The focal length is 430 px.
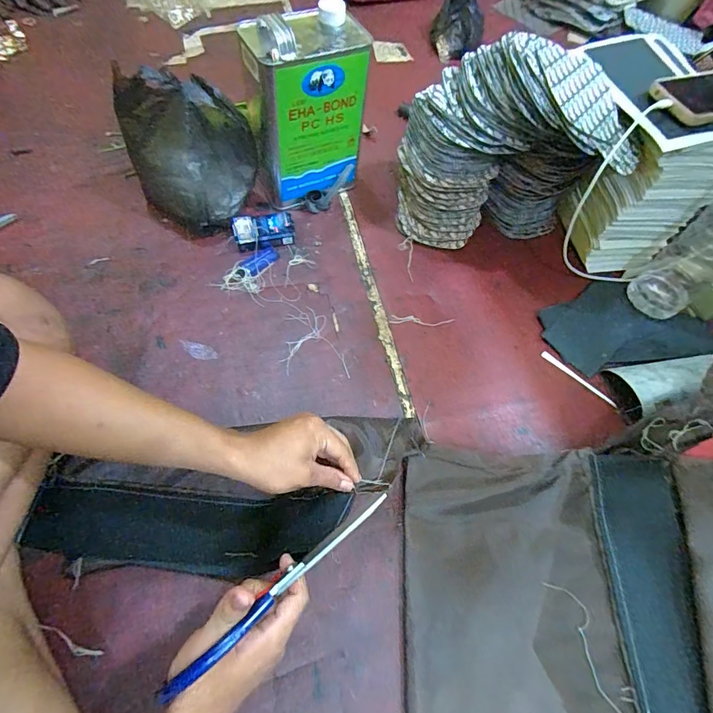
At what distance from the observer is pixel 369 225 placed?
77.5 cm

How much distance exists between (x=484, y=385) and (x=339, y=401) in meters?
0.218

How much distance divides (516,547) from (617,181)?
1.807 feet

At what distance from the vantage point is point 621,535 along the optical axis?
510 mm

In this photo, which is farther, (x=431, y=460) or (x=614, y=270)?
(x=614, y=270)

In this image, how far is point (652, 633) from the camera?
460 millimetres

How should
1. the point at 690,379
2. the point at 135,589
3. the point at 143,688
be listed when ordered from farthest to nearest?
the point at 690,379 > the point at 135,589 > the point at 143,688

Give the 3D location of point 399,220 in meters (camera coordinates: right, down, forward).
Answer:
(0.077, -0.241, 0.765)

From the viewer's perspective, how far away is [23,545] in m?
0.479

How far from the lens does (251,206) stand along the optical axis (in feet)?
2.497

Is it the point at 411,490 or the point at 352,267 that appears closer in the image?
the point at 411,490

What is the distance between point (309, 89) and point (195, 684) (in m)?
0.684

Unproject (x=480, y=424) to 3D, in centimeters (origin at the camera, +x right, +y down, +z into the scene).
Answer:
(17.3, 9.4, 60.1)

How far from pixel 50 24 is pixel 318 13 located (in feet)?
2.981

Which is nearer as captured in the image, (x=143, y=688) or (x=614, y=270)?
(x=143, y=688)

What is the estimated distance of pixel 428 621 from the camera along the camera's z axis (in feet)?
1.598

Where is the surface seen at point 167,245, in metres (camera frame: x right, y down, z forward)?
(-0.317, -0.186, 0.724)

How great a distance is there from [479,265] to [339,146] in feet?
1.018

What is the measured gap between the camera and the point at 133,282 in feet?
2.240

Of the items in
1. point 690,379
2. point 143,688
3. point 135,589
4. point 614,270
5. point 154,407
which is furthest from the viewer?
point 614,270

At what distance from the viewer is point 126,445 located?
37.5cm

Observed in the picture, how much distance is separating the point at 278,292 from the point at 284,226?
0.127m

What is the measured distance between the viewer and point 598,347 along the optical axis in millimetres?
686
